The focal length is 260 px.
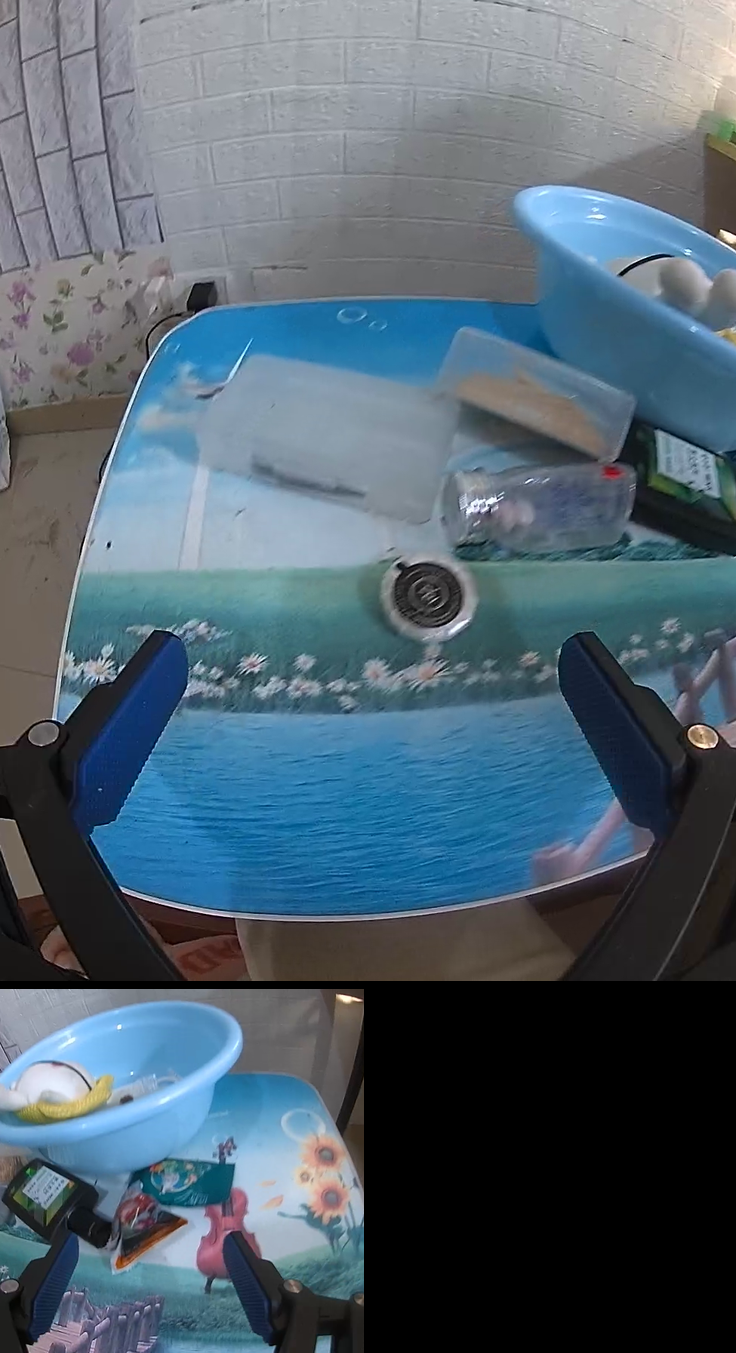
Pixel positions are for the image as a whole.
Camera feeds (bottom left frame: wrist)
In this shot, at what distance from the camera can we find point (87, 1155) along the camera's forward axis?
0.186 metres

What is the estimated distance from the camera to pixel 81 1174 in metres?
0.222

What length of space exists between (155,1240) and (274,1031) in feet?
2.232

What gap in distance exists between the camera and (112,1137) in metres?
0.171

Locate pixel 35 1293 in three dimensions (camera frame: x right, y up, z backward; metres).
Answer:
(-0.045, -0.039, -0.066)

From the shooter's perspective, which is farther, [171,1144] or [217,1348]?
[171,1144]

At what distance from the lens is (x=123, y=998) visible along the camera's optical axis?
22.55 inches

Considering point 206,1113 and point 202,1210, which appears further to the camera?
point 206,1113

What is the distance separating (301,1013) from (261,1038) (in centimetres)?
14.1

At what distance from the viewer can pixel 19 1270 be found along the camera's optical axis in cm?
18.0

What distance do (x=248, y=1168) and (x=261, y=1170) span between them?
12 mm

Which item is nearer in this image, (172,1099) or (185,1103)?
(172,1099)

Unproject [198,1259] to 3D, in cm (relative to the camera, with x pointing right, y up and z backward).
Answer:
(1.3, -6.2, -17.7)

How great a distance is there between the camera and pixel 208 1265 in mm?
173

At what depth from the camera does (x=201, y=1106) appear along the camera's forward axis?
210 mm

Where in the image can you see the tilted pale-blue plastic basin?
(138,1091)

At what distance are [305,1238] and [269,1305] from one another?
0.122 m

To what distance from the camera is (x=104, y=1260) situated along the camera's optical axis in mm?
183
